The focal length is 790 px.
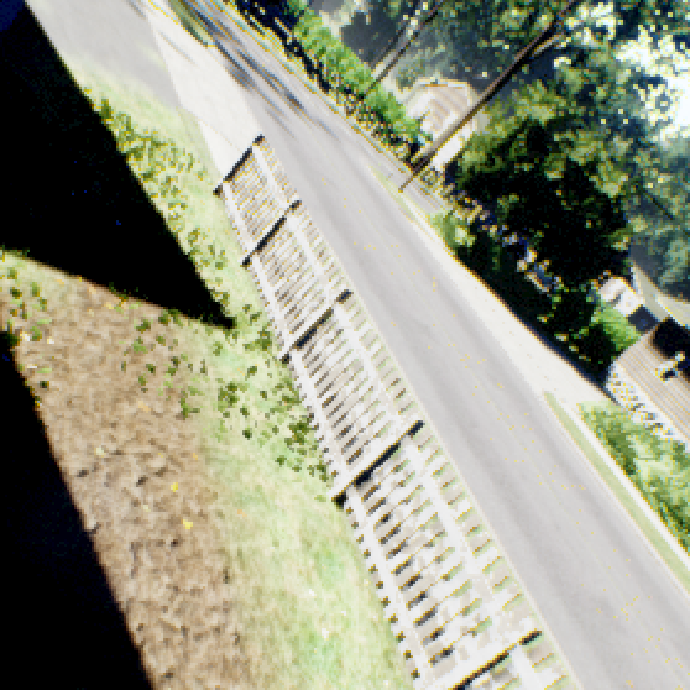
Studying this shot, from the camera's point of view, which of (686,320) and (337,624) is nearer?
(337,624)

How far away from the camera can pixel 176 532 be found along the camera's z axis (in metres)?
5.86

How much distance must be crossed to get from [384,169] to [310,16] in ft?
117

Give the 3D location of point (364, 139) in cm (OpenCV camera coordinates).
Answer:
(82, -1127, 4665)

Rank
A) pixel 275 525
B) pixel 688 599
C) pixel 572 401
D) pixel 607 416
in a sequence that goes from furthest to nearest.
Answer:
1. pixel 572 401
2. pixel 607 416
3. pixel 688 599
4. pixel 275 525

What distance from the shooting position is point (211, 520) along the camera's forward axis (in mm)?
6344

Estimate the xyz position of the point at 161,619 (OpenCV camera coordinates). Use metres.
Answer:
(-1.23, 1.83, 5.01)

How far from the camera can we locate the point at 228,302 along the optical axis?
10.3 metres

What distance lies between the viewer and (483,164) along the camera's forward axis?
35.4 m

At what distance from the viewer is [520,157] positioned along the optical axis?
35834 millimetres

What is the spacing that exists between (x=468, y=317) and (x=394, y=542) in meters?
18.0

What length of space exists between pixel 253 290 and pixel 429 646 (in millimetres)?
6372

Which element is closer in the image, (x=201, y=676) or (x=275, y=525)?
(x=201, y=676)

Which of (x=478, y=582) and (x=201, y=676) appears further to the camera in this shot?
(x=478, y=582)

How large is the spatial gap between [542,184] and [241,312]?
1059 inches

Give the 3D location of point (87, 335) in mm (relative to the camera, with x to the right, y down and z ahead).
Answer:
(-2389, -86, 7139)

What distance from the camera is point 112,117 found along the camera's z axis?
42.0 feet

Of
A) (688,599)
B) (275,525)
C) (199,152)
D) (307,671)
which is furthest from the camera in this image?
(688,599)

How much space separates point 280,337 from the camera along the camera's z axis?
10.6 m

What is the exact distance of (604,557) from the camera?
15284mm

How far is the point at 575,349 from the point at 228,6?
25932 millimetres

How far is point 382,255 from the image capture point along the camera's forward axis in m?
22.0

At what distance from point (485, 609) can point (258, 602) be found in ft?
6.31
